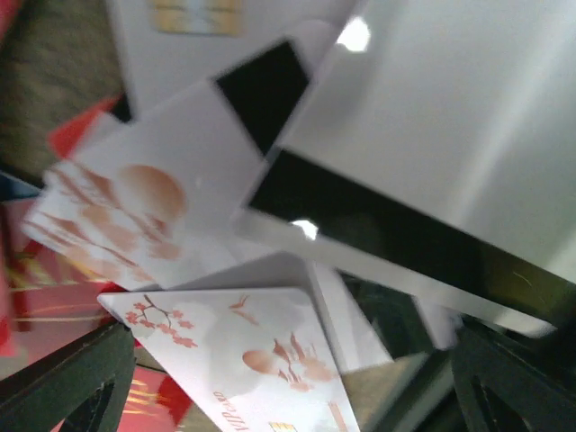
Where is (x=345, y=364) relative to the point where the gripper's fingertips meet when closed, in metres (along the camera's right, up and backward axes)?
(0.015, -0.007, -0.002)

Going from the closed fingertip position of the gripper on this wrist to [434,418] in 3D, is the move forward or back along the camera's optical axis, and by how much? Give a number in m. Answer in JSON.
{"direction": "forward", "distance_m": 0.031}

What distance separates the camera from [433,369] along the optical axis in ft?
0.339

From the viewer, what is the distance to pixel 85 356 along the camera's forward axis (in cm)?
7.3

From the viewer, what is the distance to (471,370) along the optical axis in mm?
84

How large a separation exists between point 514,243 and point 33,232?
0.314 feet

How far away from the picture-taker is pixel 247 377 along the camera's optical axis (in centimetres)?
10.4

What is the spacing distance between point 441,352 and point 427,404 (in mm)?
34

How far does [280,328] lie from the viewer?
88 mm

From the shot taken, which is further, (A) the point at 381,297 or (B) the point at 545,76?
(A) the point at 381,297

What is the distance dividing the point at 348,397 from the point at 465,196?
3.12 inches

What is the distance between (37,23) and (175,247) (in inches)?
1.66

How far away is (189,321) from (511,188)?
7.5cm

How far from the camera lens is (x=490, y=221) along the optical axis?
0.213 ft

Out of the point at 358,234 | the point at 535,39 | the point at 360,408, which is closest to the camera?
the point at 535,39

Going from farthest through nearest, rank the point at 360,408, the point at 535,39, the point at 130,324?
the point at 360,408
the point at 130,324
the point at 535,39

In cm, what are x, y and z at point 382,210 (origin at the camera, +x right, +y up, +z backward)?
(1.7, 0.1, -6.4)

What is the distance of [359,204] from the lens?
0.063m

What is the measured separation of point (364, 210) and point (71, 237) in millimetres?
58

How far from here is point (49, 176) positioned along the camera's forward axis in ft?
0.205

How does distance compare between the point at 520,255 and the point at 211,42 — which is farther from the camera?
the point at 520,255

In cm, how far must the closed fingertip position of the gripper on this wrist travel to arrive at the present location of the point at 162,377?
4.4

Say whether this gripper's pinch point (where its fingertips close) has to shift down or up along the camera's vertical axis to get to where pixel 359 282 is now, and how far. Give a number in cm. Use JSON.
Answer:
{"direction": "up", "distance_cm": 2.0}

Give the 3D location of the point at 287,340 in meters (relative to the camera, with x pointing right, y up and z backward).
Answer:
(0.000, -0.032, -0.091)

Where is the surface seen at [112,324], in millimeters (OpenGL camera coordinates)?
(-44, -27, -88)

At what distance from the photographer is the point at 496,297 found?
3.06 inches
